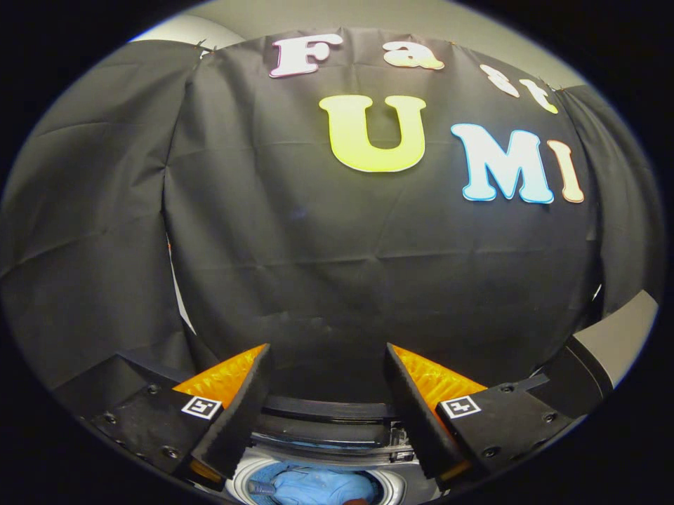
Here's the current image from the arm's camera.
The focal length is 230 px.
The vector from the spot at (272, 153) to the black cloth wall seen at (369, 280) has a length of 0.519 meters.
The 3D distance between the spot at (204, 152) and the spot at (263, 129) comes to 0.195 meters.
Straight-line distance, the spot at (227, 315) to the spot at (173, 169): 0.542 meters.
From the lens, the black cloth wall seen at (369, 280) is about 0.666 meters away.
